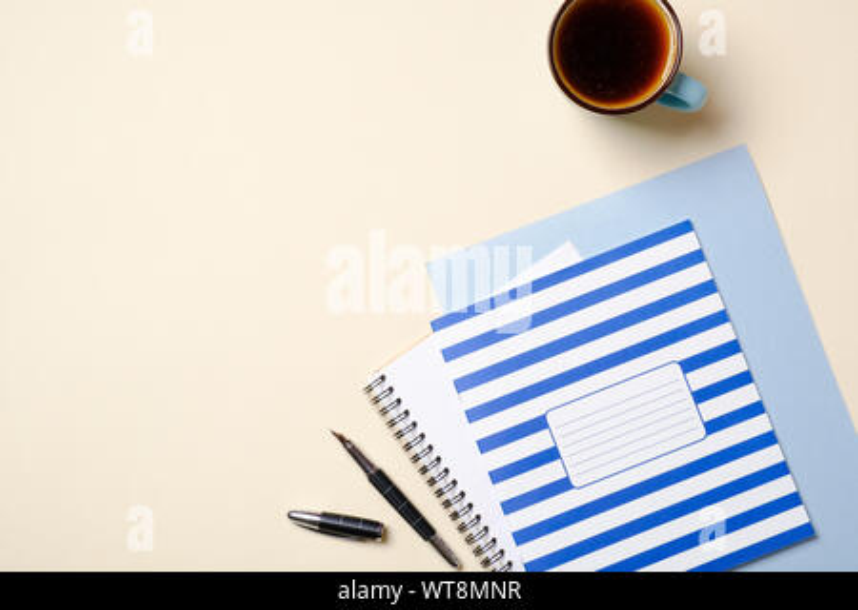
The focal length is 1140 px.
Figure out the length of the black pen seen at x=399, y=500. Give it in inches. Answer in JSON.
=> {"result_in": 4.5}
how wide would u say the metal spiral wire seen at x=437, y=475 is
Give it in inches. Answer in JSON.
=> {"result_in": 0.6}
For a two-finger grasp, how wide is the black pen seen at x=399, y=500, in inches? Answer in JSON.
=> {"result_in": 0.4}
